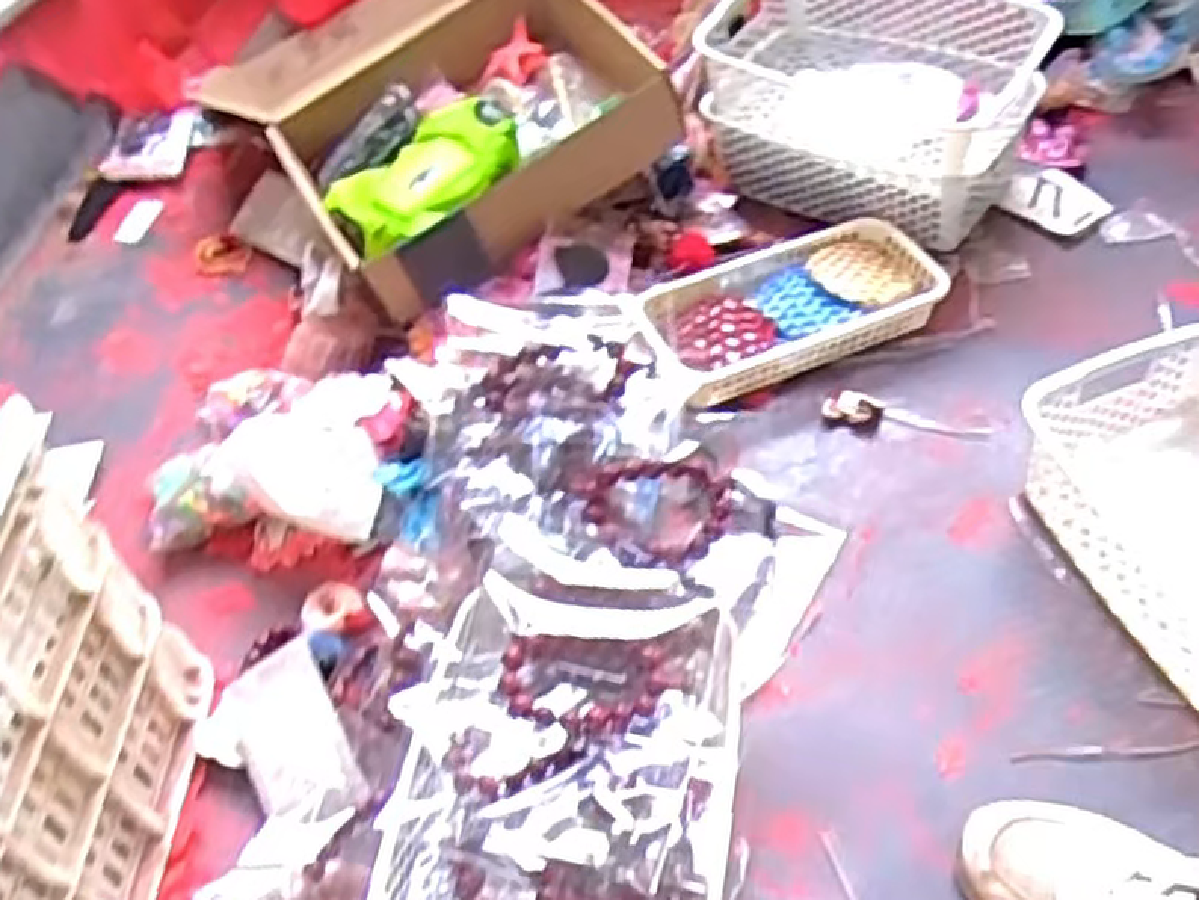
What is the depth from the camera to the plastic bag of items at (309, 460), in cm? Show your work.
Edges: (150, 480), (429, 473)
Real size across the line of sight ≈ 23.1 cm
Size in pixels = √((429 − 150)² + (480 − 473)²) = 279 px
Focal length ≈ 1110 px
Distance from the camera = focal length × real size ÷ size in pixels = 1110 × 23.1 ÷ 279 = 91.9 cm
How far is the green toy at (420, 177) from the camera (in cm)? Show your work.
Edges: (348, 231), (510, 114)
Real size across the line of sight ≈ 18.8 cm
Size in pixels = √((510 − 348)² + (231 − 114)²) = 200 px
Distance from the camera = focal length × real size ÷ size in pixels = 1110 × 18.8 ÷ 200 = 104.3 cm
